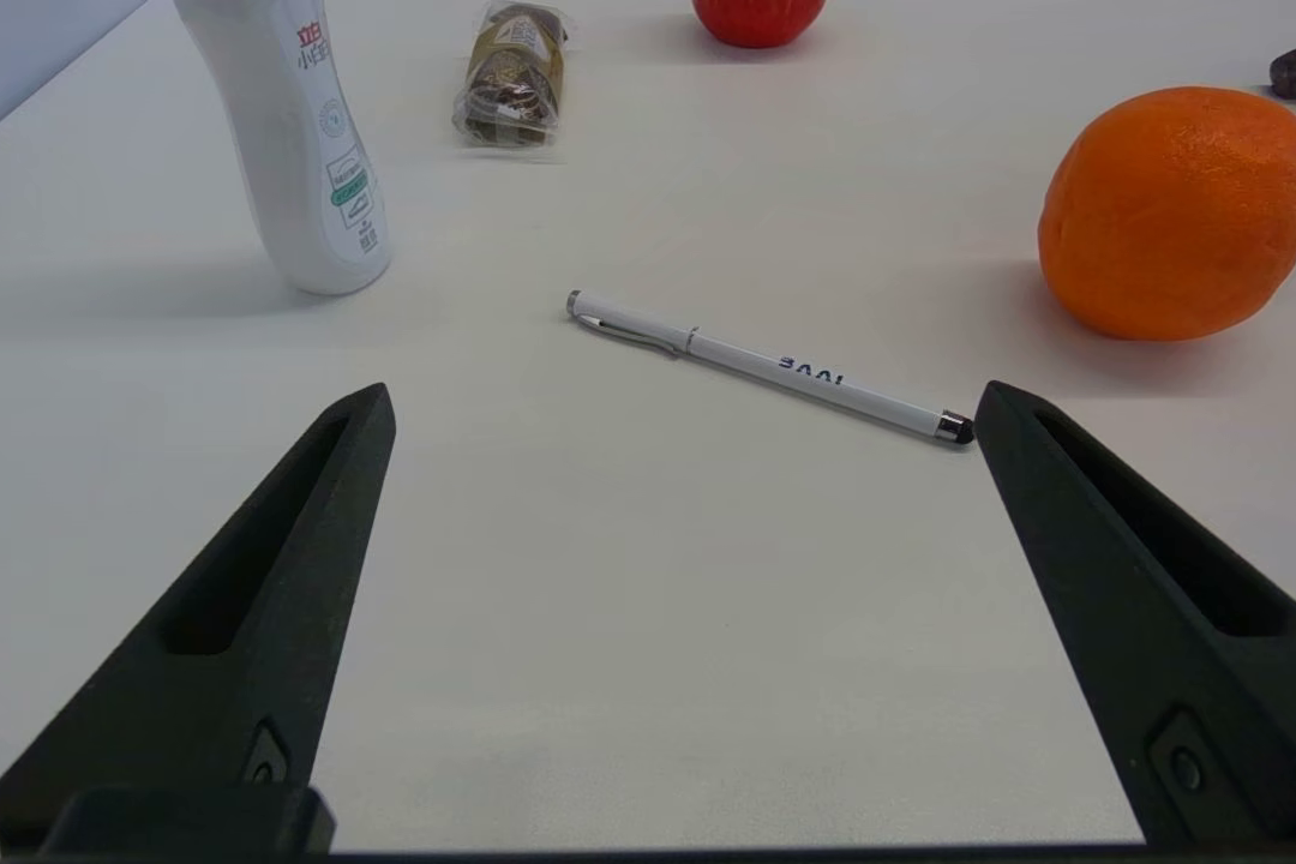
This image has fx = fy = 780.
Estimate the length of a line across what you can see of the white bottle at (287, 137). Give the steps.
Actual span ≈ 3.7 cm
Edge pixels: (238, 155), (349, 115)
Span in the image = √((349 − 238)² + (155 − 115)²) = 118 px
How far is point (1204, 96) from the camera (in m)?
0.22
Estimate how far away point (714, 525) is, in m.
0.21
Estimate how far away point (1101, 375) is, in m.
0.25
